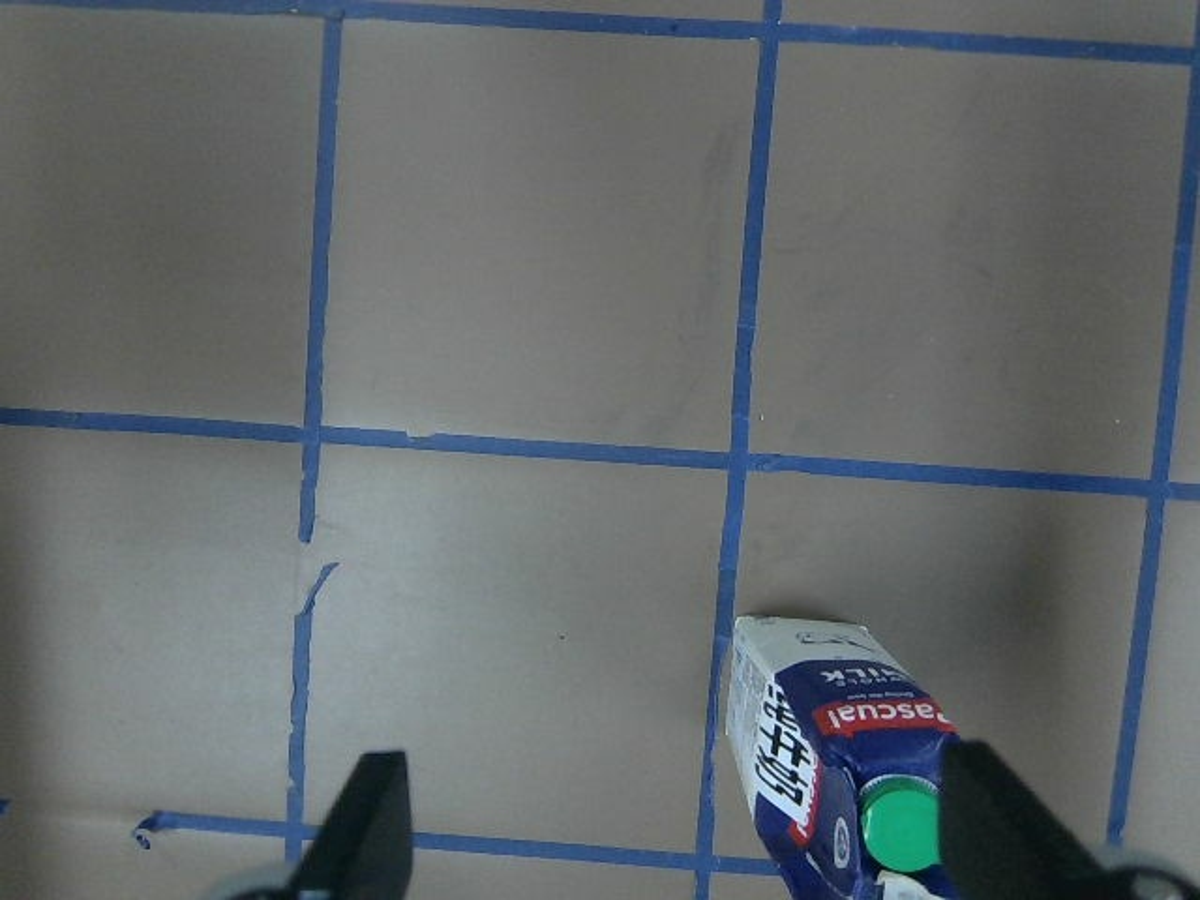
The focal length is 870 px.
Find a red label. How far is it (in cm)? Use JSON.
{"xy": [848, 717], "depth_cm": 33.8}
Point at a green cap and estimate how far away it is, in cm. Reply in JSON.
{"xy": [897, 801], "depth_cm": 31.2}
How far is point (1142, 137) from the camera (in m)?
0.47
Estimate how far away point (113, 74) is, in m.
0.49
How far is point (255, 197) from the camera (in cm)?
48.9
